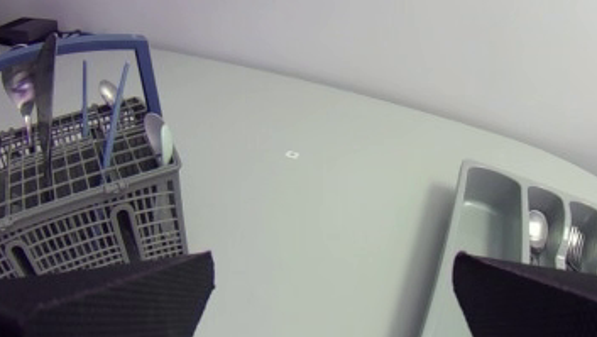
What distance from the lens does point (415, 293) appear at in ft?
1.18

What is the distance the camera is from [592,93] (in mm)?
563

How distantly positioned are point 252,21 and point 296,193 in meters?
0.46

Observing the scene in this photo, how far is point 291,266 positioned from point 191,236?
0.371ft

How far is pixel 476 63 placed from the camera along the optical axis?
2.094ft

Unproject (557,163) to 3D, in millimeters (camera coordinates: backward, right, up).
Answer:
(-602, 480, 8)

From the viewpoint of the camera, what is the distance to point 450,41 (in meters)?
0.64

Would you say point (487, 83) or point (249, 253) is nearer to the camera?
point (249, 253)

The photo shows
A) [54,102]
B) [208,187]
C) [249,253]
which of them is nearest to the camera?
[249,253]

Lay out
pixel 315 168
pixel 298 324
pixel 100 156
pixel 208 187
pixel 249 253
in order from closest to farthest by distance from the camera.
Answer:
pixel 100 156 → pixel 298 324 → pixel 249 253 → pixel 208 187 → pixel 315 168

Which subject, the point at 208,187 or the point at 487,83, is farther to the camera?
the point at 487,83

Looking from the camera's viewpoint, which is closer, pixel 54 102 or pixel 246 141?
pixel 246 141

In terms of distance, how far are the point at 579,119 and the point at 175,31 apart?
0.91 m

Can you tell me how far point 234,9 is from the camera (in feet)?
2.52

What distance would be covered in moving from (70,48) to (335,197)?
0.34 meters

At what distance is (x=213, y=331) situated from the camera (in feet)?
1.02

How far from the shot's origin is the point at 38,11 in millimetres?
1007

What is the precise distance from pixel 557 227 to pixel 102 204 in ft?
1.61

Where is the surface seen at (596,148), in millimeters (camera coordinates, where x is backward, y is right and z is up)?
(-609, 598, 40)

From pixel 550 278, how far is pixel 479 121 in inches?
27.95

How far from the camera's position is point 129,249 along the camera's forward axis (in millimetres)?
289

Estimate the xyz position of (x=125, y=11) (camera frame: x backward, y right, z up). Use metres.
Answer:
(-0.873, -0.458, 0.403)

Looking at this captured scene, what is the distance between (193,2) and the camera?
2.603 ft
